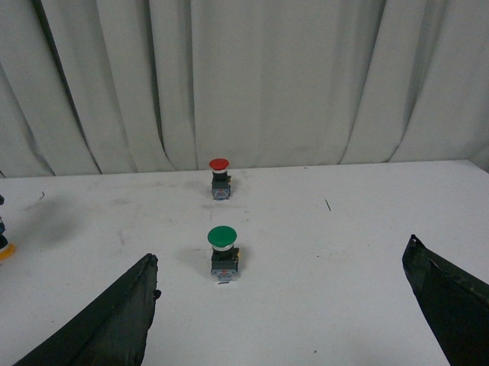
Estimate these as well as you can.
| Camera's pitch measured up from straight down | 59 deg |
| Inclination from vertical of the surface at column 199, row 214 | 90 deg |
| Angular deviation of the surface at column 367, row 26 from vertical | 3 deg |
